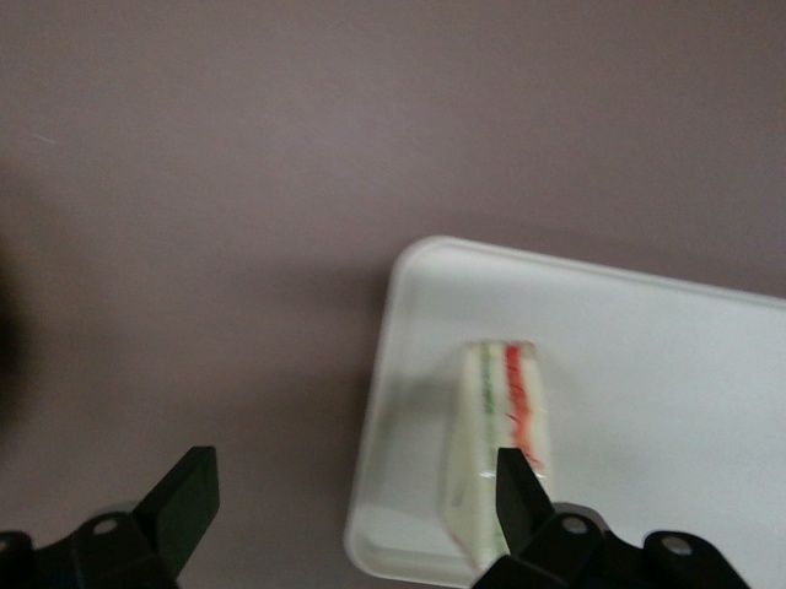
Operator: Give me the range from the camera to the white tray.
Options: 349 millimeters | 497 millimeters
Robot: 349 millimeters
